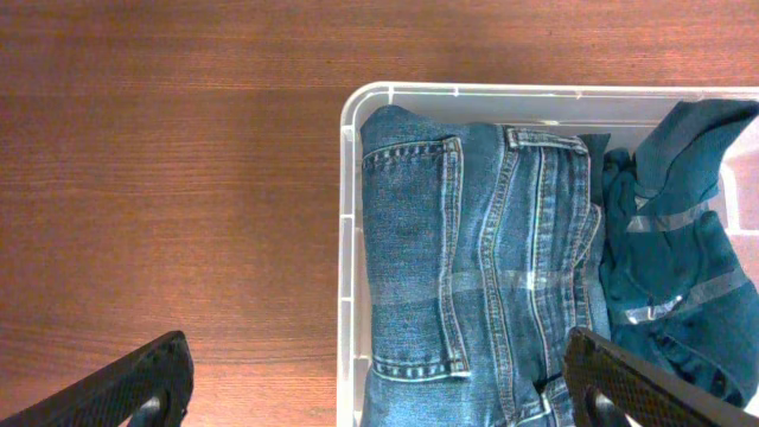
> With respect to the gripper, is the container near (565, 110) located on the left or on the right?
Right
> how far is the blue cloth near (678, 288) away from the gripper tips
About 28.2 cm
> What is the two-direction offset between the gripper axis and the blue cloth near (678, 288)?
21.5 cm right and 9.7 cm down
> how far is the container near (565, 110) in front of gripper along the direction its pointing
About 20.5 cm
